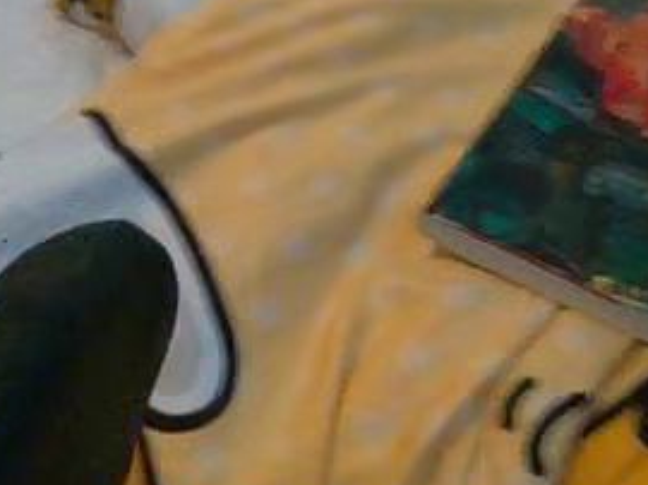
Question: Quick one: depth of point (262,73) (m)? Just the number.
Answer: 0.395

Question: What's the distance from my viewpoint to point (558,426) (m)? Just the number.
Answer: 0.295

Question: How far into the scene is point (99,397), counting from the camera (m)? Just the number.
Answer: 0.084

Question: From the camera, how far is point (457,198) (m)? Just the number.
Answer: 0.341

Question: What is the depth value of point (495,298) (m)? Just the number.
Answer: 0.321

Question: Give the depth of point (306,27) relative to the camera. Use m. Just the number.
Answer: 0.405

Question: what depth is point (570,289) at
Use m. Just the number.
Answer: 0.314

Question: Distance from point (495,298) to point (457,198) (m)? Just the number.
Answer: 0.041

